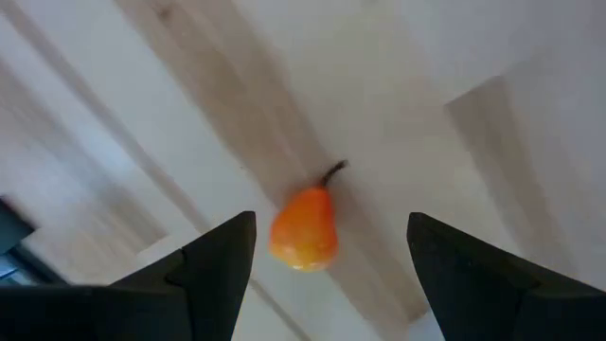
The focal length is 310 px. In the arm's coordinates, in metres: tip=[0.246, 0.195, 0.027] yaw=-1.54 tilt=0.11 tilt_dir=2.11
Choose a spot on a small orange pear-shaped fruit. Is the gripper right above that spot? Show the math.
Small orange pear-shaped fruit: at (306, 227)
Spot straight below the gripper: (334, 181)
Gap right in the picture: about -0.011 m
Gap up in the picture: about -0.012 m
Picture right, in the arm's axes = (cos(yaw), sin(yaw)) = (cos(-1.54), sin(-1.54)) = (0.031, -1.000)
Picture up, in the arm's axes = (-sin(yaw), cos(yaw)) = (1.000, 0.031)
Move = gap right * picture right + gap up * picture up = -0.011 * (0.031, -1.000) + (-0.012) * (1.000, 0.031) = (-0.012, 0.011) m
New position = tip + move = (0.246, 0.195) + (-0.012, 0.011) = (0.234, 0.206) m
Distance to move = sqrt((-0.012)^2 + 0.011^2) = 0.016 m
Lined up (within 0.02 m)? 0.016 < 0.02, so yes
